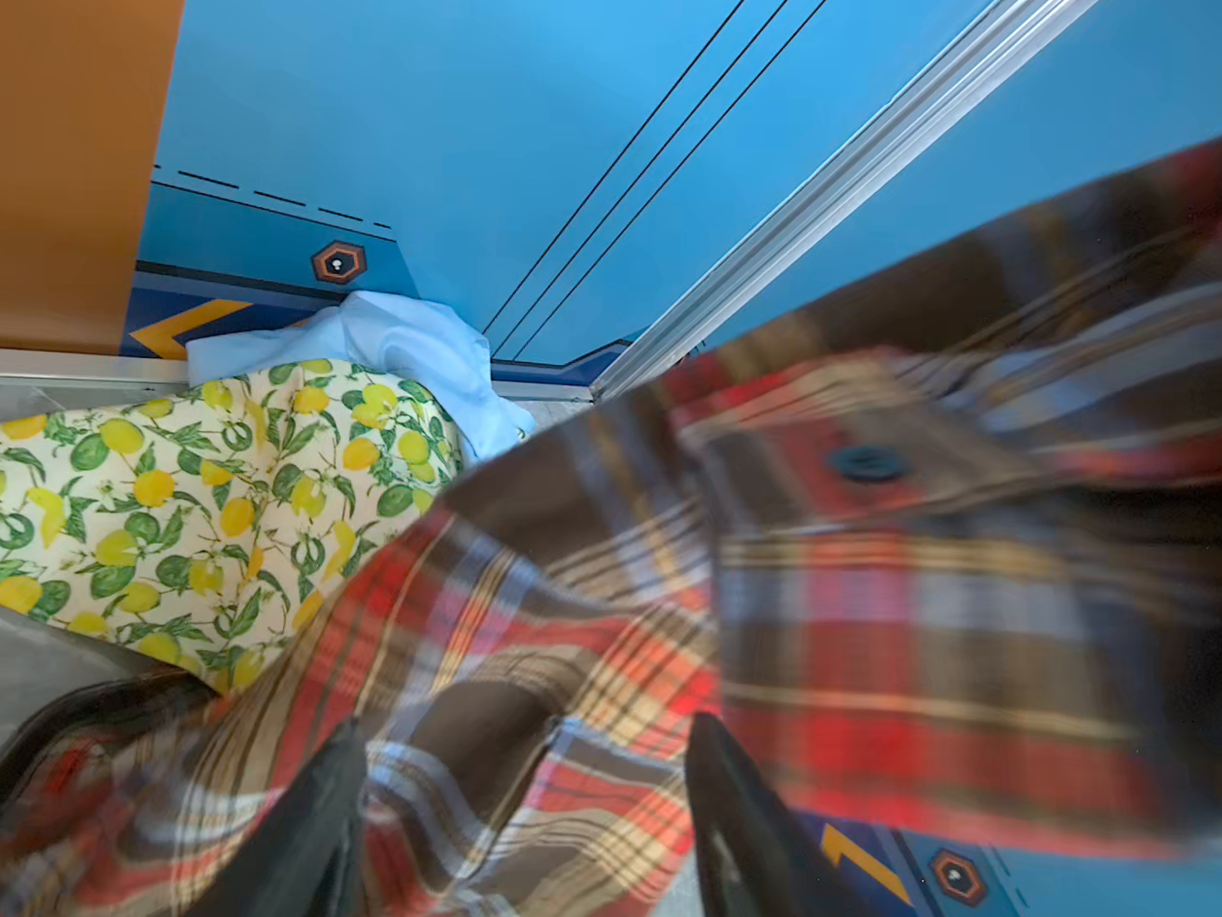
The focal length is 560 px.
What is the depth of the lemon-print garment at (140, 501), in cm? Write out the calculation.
Real span ≈ 15.6 cm
Edge pixels: (121, 407), (174, 663)
Span in pixels = √((174 - 121)² + (663 - 407)²) = 261 px
Depth = focal length × real span / span in pixels = 560 × 15.6 / 261 = 33.5 cm
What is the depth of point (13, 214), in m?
0.334
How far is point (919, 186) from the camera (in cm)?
57.2
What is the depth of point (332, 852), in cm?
7.7
